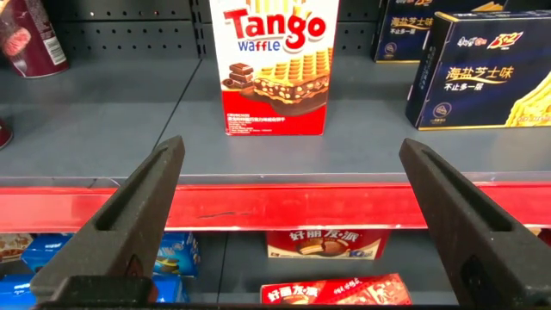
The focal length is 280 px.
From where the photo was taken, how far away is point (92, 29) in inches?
18.61

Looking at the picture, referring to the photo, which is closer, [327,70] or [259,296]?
[327,70]

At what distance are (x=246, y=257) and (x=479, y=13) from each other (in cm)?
55.7

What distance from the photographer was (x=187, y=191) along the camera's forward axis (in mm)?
229

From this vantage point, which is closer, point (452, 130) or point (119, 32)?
point (452, 130)

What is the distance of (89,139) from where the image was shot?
0.918 feet

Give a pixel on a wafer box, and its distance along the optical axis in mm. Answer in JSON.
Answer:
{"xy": [275, 64], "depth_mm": 234}

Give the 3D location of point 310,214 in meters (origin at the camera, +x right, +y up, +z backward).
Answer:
(0.030, -0.051, -0.234)

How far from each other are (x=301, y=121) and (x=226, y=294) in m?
0.435

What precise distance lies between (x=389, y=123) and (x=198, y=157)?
0.195 m

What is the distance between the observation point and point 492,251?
0.069m

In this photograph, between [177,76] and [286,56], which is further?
[177,76]

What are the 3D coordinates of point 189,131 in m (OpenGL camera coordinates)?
(-0.086, 0.023, -0.286)

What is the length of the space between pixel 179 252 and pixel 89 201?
32.9 cm

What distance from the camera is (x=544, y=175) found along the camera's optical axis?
0.229 meters

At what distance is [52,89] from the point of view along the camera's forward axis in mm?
374

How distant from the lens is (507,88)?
25.6cm

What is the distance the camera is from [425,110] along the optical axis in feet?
0.880
